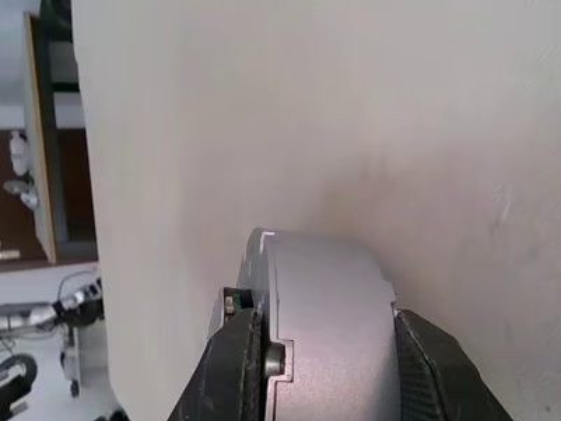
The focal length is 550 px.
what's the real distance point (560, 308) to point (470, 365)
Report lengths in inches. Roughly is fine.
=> 1 in.
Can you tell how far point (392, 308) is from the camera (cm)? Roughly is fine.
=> 10 cm.
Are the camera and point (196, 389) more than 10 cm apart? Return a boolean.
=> False
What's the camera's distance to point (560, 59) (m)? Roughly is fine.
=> 0.09 m.
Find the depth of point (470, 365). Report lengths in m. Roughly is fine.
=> 0.08 m.
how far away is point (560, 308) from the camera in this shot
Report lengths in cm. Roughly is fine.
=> 10 cm.
